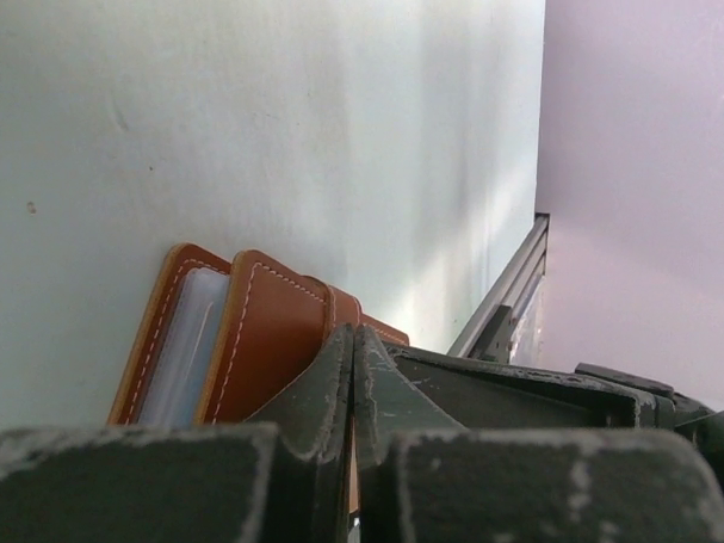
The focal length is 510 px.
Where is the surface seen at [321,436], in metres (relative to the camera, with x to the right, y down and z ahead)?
(-0.006, 0.023, 0.073)

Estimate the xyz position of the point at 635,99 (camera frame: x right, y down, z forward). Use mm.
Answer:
(281, -176, 527)

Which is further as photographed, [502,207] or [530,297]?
[530,297]

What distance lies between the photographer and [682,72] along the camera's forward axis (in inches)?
19.65

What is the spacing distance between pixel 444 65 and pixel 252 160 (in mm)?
158

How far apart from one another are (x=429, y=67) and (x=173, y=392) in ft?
0.647

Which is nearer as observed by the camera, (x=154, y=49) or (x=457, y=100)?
(x=154, y=49)

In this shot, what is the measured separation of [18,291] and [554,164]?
0.585 m

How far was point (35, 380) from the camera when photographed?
0.320ft

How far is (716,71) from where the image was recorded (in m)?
0.486

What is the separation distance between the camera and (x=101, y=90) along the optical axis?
102 millimetres

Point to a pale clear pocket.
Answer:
[184,347]

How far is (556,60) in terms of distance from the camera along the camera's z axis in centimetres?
54.5

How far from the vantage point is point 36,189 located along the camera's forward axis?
0.306 ft

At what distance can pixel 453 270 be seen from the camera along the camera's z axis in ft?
1.061

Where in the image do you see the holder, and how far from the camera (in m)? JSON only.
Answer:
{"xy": [260, 334], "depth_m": 0.122}

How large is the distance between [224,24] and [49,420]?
0.100 meters

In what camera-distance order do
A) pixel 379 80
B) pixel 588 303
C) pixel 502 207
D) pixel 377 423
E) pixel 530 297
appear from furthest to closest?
1. pixel 588 303
2. pixel 530 297
3. pixel 502 207
4. pixel 379 80
5. pixel 377 423

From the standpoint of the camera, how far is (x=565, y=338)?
661mm
